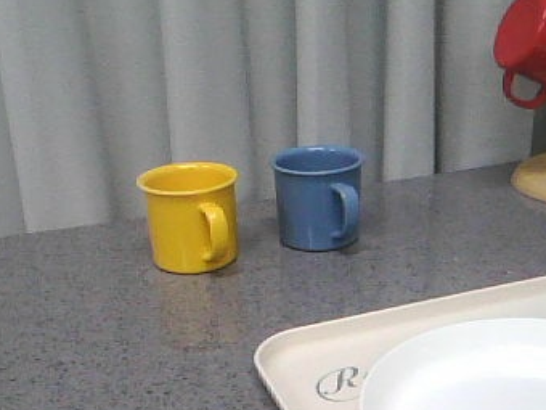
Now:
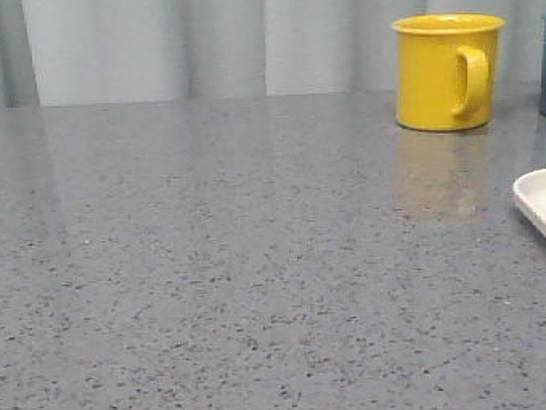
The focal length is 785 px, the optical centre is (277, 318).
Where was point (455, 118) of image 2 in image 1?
[205, 262]
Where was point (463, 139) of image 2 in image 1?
[215, 280]
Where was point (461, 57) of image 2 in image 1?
[202, 213]
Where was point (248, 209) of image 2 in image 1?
[15, 403]
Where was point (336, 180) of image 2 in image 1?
[100, 351]
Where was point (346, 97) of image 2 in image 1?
[106, 230]
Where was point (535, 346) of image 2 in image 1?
out of view
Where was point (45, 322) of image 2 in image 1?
out of view
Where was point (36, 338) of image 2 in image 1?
out of view
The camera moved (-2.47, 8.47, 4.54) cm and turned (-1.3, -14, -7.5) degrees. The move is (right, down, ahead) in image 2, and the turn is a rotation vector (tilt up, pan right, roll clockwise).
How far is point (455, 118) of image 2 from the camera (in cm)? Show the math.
In image 1: (205, 262)
Lens distortion: small
With the camera's turn undone = (205, 262) rotated by (1.3, 14, 7.5) degrees = (407, 247)
Shift in y = 247 - 118 = 129 px
Pixels from centre = 247 - 318 = -71 px
Depth = (focal length × move down - pixels from centre × move ahead) / shift = (785 × 8.47 - (-71) × 4.54) / 129 = (6648.95 - (-322.34)) / 129 = 6971.29 / 129 = 54.0 cm
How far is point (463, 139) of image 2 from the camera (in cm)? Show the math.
In image 1: (215, 280)
Lens distortion: small
With the camera's turn undone = (215, 280) rotated by (1.3, 14, 7.5) degrees = (414, 266)
Shift in y = 266 - 139 = 127 px
Pixels from centre = 266 - 318 = -52 px
Depth = (focal length × move down - pixels from centre × move ahead) / shift = (785 × 8.47 - (-52) × 4.54) / 127 = (6648.95 - (-236.08)) / 127 = 6885.03 / 127 = 54.2 cm
